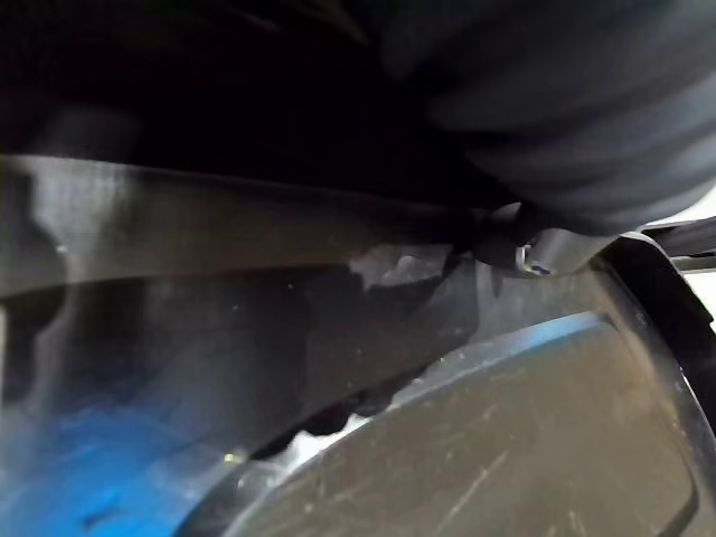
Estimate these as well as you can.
How far back from the lens is the surface at column 341, row 235?
1. 0.110 m 2. 0.029 m 3. 0.056 m
1.
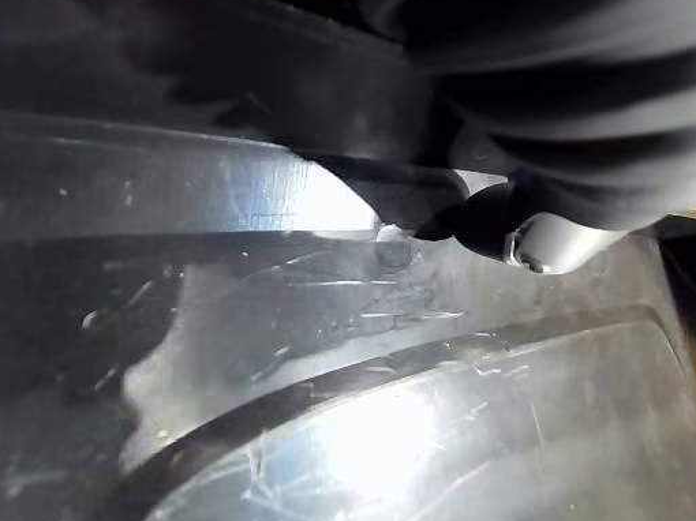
How far back from the lens is the surface at column 583, row 360?
1. 0.137 m 2. 0.264 m 3. 0.511 m
1.
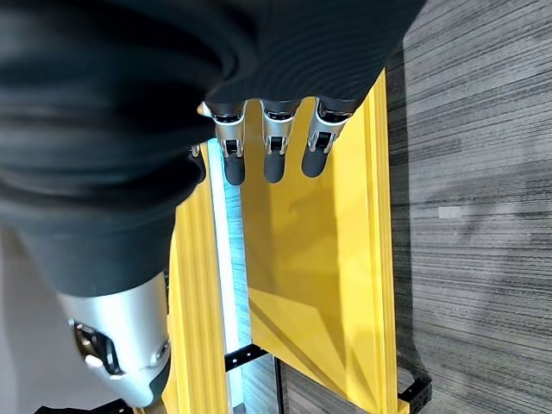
How far back from the lens is the surface at column 57, row 282?
1. 0.028 m 2. 0.135 m 3. 0.013 m 4. 0.062 m
4.
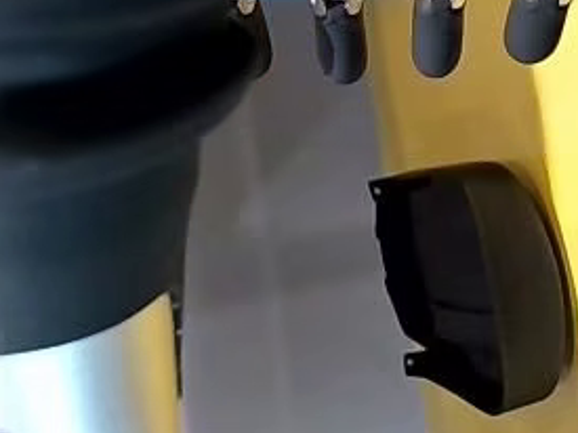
How far back from the lens is the surface at column 530, row 173?
1. 0.320 m 2. 0.688 m
1.
